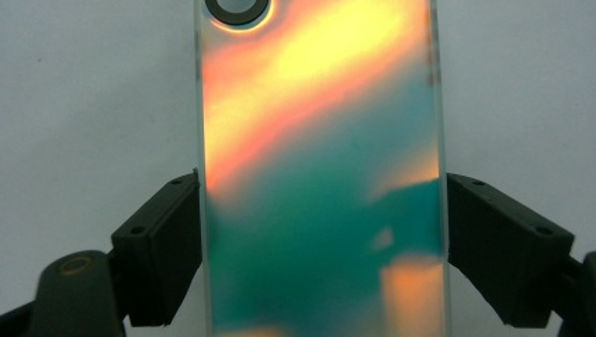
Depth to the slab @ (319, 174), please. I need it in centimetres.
8.1cm
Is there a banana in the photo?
No, there isn't.
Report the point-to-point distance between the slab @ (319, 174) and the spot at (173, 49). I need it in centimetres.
7.9cm
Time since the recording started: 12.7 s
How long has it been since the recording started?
It has been 12.7 seconds since the recording started.
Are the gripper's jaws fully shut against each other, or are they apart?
The gripper's jaws are apart, with one on each side of the photo.
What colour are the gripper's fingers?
The gripper's fingers are black.
